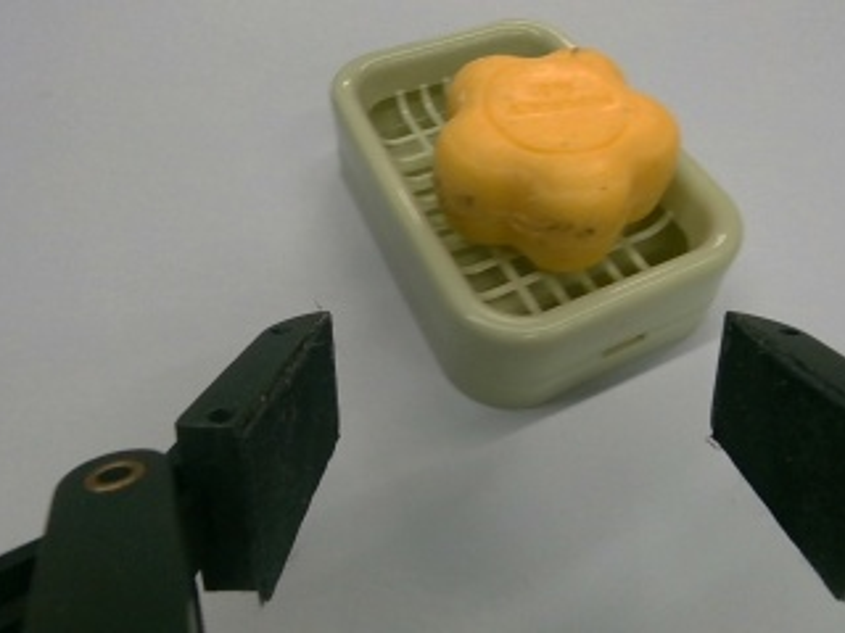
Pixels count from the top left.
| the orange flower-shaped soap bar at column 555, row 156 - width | 5.8 centimeters |
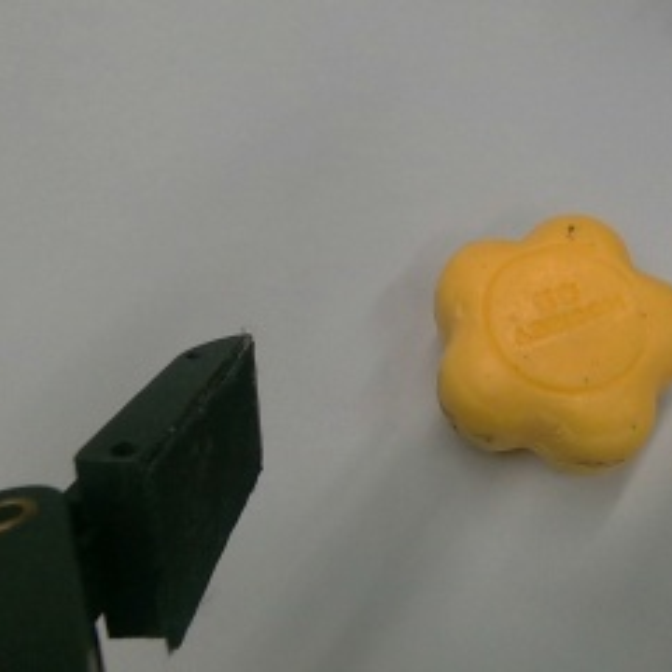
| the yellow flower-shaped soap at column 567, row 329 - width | 5.6 centimeters |
